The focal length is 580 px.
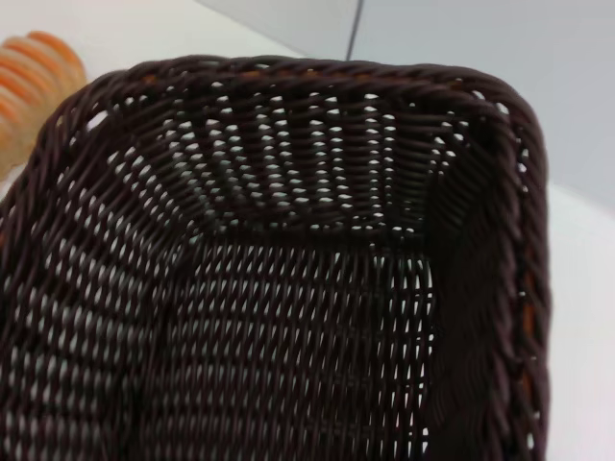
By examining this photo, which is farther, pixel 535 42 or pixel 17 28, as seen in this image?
pixel 17 28

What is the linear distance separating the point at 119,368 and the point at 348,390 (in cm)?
12.4

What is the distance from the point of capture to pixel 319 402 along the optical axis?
0.320 m

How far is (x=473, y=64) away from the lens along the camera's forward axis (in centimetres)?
42.3

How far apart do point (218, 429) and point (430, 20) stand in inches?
12.14

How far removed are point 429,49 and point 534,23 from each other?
0.078 meters

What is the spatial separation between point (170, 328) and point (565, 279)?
270 mm

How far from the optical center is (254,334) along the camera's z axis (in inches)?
13.24

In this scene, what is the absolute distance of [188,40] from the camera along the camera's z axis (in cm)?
49.6

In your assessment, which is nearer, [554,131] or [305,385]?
[305,385]

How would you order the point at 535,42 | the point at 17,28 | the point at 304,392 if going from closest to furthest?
the point at 304,392
the point at 535,42
the point at 17,28

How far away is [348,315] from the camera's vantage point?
1.131ft

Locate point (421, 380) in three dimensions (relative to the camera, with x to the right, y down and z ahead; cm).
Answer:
(6.0, 8.3, 32.4)

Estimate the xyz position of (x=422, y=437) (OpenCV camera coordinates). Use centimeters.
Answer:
(5.7, 10.9, 31.0)

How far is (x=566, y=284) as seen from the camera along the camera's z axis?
40.8 centimetres

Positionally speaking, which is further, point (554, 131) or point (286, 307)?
point (554, 131)

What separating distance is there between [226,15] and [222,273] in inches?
10.58

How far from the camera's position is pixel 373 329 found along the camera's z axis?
34.2cm

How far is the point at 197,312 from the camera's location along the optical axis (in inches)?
13.45

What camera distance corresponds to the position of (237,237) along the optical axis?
367 mm

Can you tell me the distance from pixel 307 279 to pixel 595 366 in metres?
0.192

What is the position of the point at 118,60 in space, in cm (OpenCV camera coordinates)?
(-15.5, -13.7, 46.6)

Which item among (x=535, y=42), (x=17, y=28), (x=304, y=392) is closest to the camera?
(x=304, y=392)
